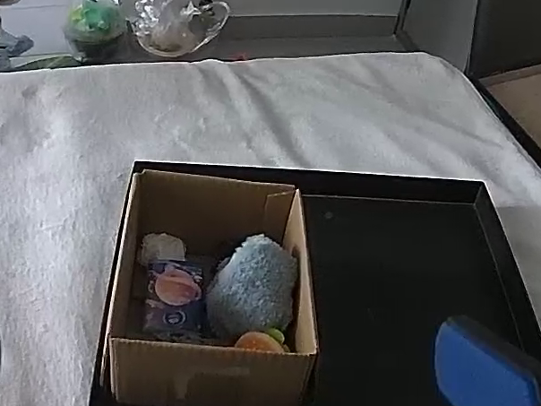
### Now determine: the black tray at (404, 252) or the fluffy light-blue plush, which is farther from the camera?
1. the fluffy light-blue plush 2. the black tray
2

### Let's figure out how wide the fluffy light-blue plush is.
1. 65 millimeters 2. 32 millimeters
1

